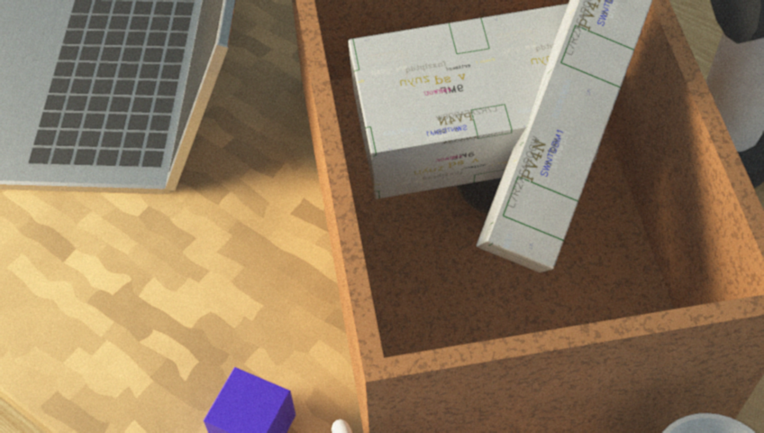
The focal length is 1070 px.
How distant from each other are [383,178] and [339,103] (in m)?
0.22

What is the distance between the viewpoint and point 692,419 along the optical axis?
0.66 m

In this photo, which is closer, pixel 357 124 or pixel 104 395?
pixel 104 395

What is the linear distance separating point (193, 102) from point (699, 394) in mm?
413

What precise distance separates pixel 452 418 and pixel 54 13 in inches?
22.07

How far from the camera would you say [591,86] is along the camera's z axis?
693mm

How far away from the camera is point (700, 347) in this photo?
0.64m

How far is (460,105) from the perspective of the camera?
71.0 centimetres

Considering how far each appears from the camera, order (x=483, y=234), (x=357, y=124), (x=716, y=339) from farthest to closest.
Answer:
(x=357, y=124), (x=483, y=234), (x=716, y=339)

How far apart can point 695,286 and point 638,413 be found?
106mm

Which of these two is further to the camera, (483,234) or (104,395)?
(104,395)

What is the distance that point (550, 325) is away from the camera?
0.81 m

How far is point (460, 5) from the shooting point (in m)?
0.89

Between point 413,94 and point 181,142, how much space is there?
20.5 centimetres

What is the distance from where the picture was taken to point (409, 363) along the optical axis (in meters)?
0.61

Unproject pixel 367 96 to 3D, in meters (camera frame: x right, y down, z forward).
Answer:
(-0.010, -0.080, 0.716)

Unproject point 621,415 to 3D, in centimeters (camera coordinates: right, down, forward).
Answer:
(15.9, 13.2, 71.3)

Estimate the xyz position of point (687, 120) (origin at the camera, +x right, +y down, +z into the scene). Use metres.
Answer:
(0.207, -0.065, 0.725)

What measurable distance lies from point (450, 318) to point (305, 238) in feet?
0.44

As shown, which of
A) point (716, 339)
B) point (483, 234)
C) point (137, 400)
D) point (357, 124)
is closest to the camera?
point (716, 339)

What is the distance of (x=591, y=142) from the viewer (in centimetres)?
68.9

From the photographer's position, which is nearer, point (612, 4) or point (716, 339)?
point (716, 339)

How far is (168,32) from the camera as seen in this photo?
0.97 meters
